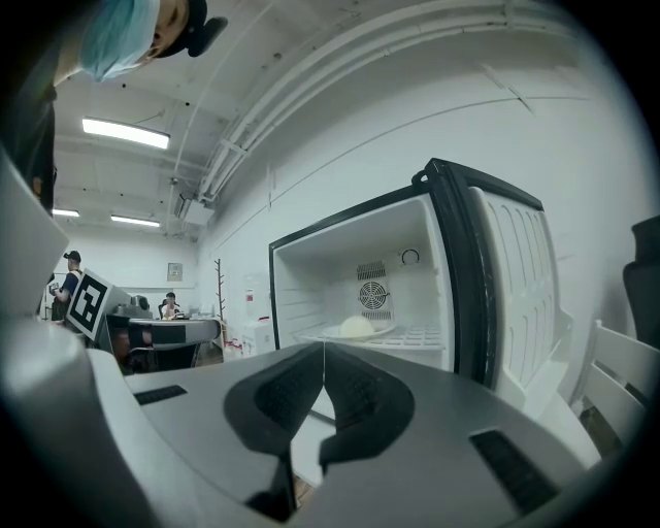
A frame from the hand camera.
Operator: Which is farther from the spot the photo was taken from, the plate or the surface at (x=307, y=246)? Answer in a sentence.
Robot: The surface at (x=307, y=246) is further away.
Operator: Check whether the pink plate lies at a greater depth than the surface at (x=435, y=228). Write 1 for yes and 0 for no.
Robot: This image doesn't seem to have a pink plate in it.
